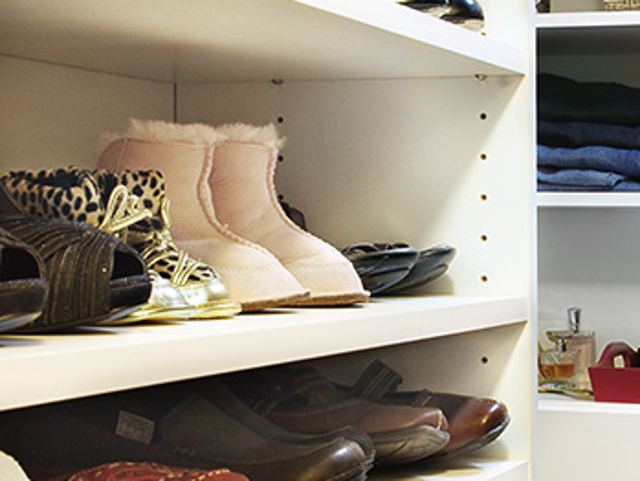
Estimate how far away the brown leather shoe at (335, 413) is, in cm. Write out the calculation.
Edges: (228, 380), (443, 450)
Real size across the line of sight ≈ 23.1 cm
Size in pixels = √((443 − 228)² + (450 − 380)²) = 226 px
Focal length ≈ 1360 px
Depth = focal length × real size / size in pixels = 1360 × 23.1 / 226 = 139.0 cm
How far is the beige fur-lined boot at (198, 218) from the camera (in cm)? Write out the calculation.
Edges: (130, 123), (305, 299)
Real size across the line of sight ≈ 23.0 cm
Size in pixels = √((305 − 130)² + (299 − 123)²) = 248 px
Depth = focal length × real size / size in pixels = 1360 × 23.0 / 248 = 126.1 cm
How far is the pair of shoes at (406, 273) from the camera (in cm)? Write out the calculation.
Edges: (343, 254), (455, 251)
Real size across the line of sight ≈ 12.3 cm
Size in pixels = √((455 − 343)² + (254 − 251)²) = 112 px
Depth = focal length × real size / size in pixels = 1360 × 12.3 / 112 = 149.4 cm
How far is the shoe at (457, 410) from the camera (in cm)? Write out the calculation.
Edges: (352, 385), (499, 437)
Real size across the line of sight ≈ 18.0 cm
Size in pixels = √((499 − 352)² + (437 − 385)²) = 156 px
Depth = focal length × real size / size in pixels = 1360 × 18.0 / 156 = 156.9 cm
